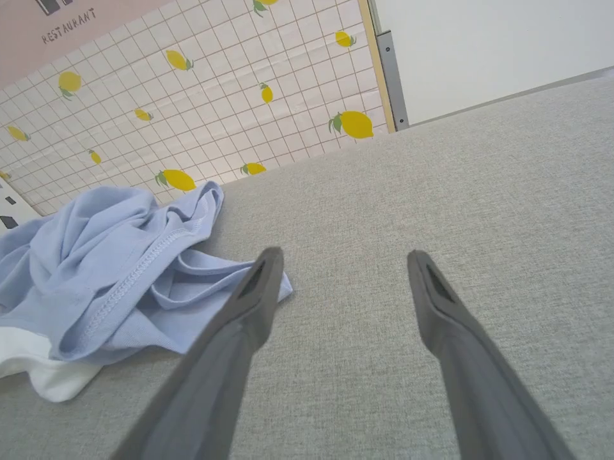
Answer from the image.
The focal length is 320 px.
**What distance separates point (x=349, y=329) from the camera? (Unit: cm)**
18.7

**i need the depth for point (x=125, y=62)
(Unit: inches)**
33.0

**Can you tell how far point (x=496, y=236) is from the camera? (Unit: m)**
0.196

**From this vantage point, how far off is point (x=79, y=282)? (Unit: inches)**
9.9

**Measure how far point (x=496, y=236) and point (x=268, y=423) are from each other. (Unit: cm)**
17.7

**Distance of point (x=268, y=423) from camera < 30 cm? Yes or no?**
Yes

